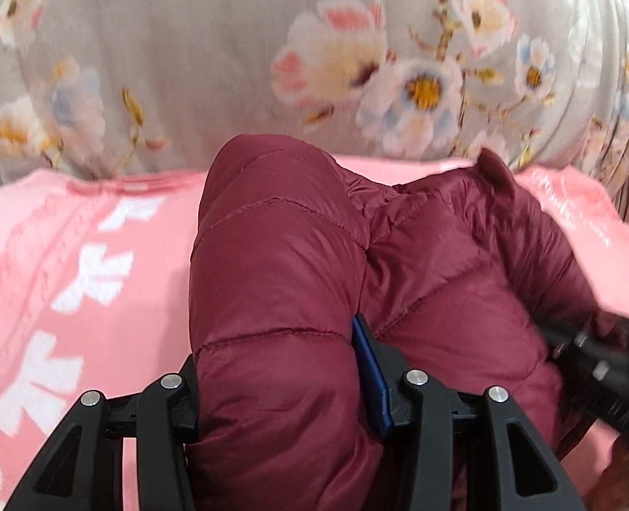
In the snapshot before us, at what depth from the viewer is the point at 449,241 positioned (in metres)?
0.147

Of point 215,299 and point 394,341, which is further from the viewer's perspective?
point 394,341

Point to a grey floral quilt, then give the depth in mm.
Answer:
(246, 63), 321 mm

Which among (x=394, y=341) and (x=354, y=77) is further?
(x=354, y=77)

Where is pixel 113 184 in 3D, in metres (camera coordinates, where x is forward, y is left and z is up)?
(0.395, 0.344, 0.122)

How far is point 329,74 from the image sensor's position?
0.360 metres

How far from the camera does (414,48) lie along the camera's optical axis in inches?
13.69

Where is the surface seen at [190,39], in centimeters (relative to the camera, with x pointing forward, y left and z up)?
(27.7, 16.0, 28.9)

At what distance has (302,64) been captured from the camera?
0.338 meters

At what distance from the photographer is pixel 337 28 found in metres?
0.305

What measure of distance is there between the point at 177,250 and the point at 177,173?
19.8 centimetres

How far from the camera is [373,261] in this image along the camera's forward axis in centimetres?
14.3

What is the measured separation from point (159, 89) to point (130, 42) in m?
0.092

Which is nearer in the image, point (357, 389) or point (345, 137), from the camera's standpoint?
point (357, 389)

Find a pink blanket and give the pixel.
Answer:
(36, 250)

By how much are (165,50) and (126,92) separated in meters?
0.090

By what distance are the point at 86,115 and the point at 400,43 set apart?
0.509 meters

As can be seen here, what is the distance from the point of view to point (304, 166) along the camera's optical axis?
0.158 m

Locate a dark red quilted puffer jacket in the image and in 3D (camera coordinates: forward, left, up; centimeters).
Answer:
[283,273], at (10.3, 1.1, -0.7)

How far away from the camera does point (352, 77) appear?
0.371 meters
